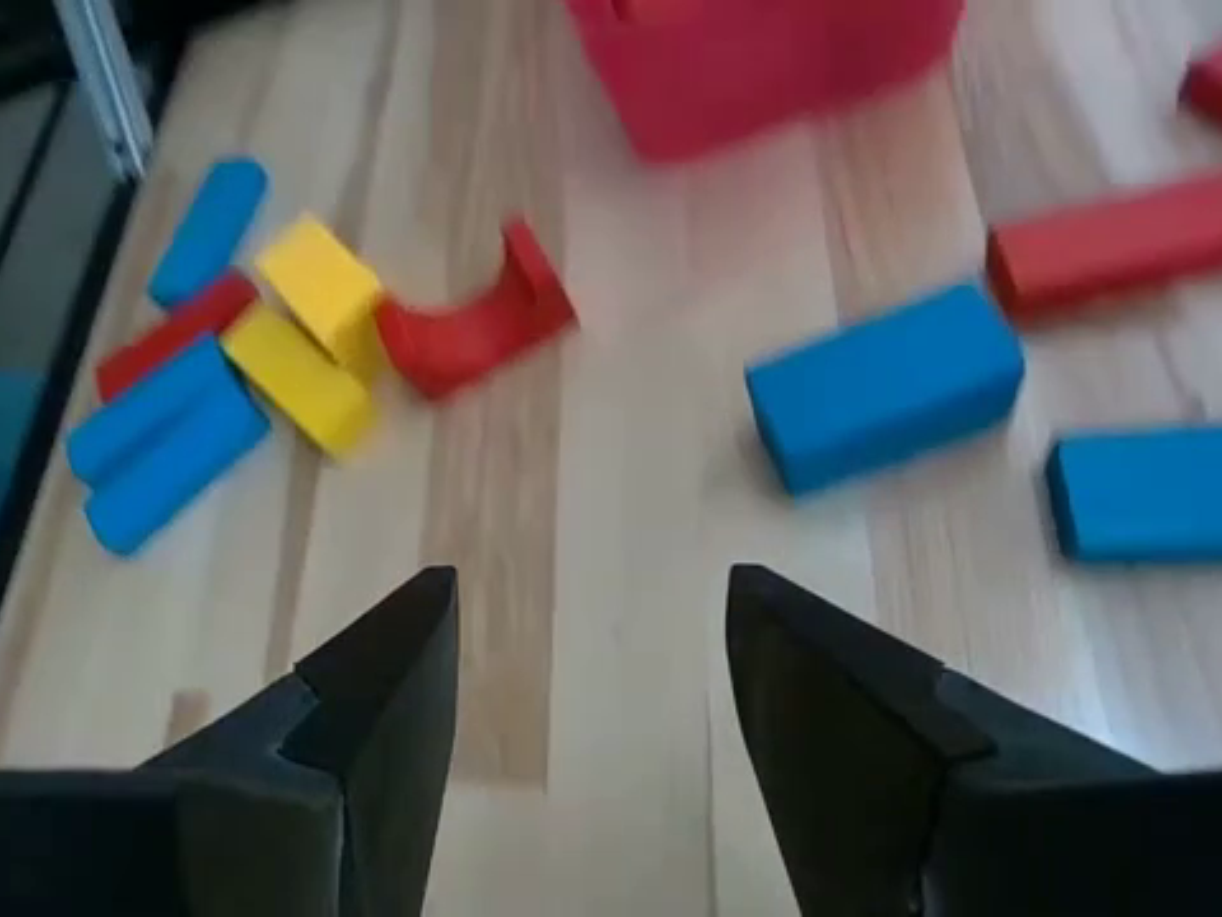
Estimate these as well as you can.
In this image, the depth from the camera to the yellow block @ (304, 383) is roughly 29.5 centimetres.
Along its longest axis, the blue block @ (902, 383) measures 6.2 centimetres.
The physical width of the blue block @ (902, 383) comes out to 3.7 centimetres.
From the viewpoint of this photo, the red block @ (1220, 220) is 20.4 centimetres away.
